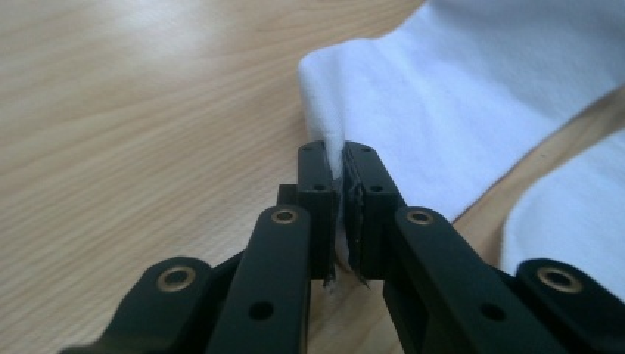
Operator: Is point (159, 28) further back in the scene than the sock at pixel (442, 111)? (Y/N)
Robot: Y
